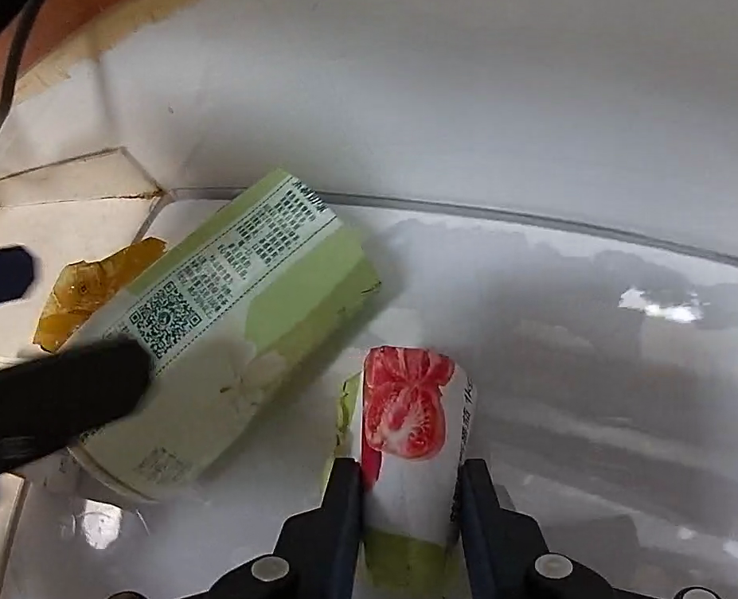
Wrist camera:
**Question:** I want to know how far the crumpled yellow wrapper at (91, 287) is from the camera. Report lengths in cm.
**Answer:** It's about 21.4 cm away.

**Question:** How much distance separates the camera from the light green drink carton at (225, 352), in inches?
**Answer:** Roughly 5.6 in.

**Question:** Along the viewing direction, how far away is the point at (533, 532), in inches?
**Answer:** The depth is 3.3 in.

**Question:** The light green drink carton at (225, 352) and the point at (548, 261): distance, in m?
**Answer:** It's about 0.107 m.

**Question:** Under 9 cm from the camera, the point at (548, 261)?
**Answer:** No.

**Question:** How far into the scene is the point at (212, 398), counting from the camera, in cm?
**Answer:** It's 14.1 cm away.

